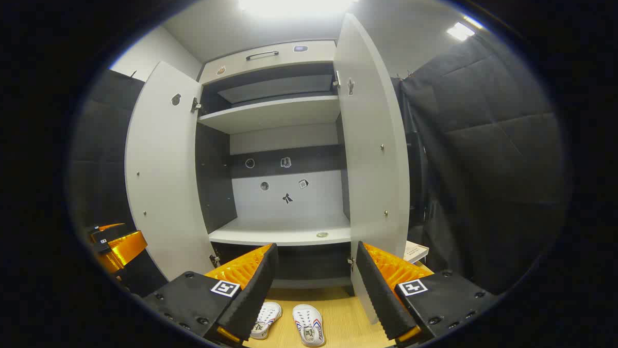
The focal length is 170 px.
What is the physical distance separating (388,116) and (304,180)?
57.2 centimetres

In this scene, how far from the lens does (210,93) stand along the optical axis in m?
0.502

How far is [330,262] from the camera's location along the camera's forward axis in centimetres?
51.6

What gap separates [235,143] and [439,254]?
1.332 meters

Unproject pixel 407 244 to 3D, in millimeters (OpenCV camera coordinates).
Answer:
(441, 360, 578)

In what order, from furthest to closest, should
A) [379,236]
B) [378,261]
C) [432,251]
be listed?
[432,251], [379,236], [378,261]

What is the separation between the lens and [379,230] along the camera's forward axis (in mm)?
207

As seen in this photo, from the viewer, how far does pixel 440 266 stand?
1.929 feet

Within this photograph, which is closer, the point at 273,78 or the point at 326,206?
the point at 273,78

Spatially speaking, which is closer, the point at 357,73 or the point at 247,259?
the point at 247,259

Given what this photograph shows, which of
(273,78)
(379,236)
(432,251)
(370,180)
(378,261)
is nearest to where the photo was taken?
(378,261)

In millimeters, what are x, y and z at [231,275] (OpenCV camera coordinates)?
(-53, 76, 80)

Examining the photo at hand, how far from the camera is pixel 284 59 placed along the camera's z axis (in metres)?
0.425

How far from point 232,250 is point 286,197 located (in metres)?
0.348

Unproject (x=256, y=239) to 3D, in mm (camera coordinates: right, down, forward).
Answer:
(-155, 216, 433)

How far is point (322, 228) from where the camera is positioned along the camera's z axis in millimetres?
488

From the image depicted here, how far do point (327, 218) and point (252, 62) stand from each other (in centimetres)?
71.5

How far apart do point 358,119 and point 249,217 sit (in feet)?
2.179

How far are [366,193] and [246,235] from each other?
1.327 ft

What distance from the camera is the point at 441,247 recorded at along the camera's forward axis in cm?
63.5

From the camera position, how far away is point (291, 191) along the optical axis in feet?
2.328

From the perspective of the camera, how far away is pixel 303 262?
0.537 m

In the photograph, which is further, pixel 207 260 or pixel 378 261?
pixel 207 260
